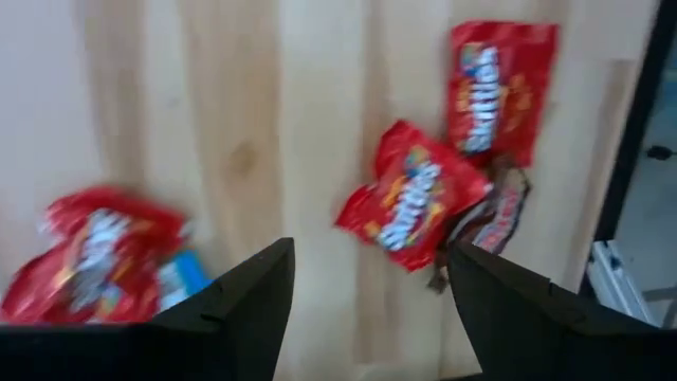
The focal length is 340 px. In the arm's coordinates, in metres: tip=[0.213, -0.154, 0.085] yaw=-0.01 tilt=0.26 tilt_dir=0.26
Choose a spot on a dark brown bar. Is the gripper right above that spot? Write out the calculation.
Dark brown bar: at (497, 217)
Where the gripper would land: (319, 184)
Gap right in the image ≈ 0.097 m
Gap up in the image ≈ -0.019 m
Image right, in the arm's axes = (cos(yaw), sin(yaw)) = (cos(-0.01), sin(-0.01)) = (1.000, -0.010)
Image up, in the arm's axes = (-sin(yaw), cos(yaw)) = (0.010, 1.000)
Move = gap right × image right + gap up × image up = 0.097 × (1.000, -0.010) + (-0.019) × (0.010, 1.000) = (0.097, -0.020) m
Goal = tip + move = (0.213, -0.154) + (0.097, -0.020) = (0.310, -0.174) m
Length of the move = √(0.097² + (-0.020)²) = 0.099 m
Lined up (within 0.02 m)? 0.099 ≥ 0.02, so no
